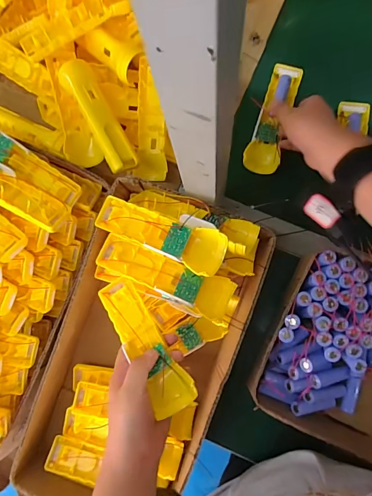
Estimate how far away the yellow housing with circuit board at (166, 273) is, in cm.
39.8
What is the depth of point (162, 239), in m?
0.381
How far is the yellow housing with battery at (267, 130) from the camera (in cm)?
49.7
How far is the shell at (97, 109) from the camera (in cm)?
45.8
